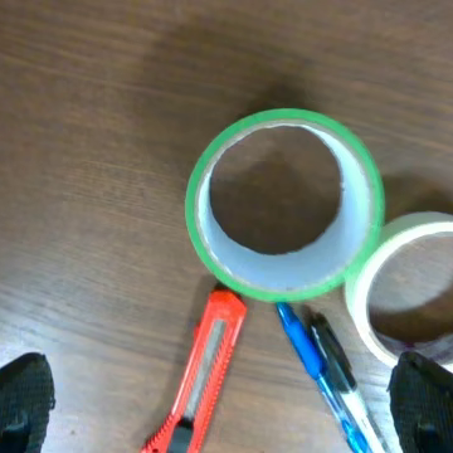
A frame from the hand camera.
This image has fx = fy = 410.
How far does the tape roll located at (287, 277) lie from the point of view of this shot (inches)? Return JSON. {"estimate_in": 8.4}
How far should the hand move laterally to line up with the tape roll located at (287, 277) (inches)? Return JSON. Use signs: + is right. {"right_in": 1.3}
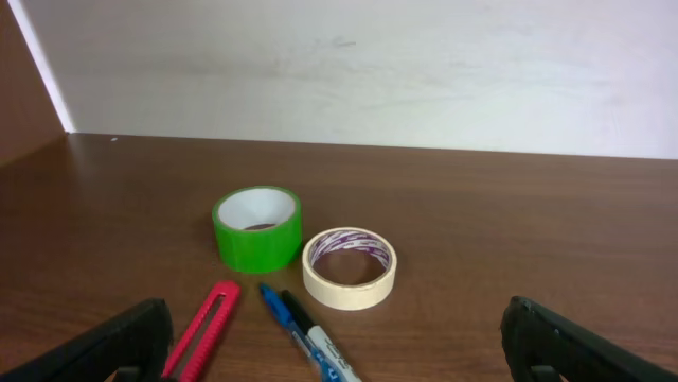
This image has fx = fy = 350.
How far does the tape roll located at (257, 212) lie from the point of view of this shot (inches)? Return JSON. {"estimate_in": 15.4}
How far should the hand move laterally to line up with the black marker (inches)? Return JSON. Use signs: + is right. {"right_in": -0.7}
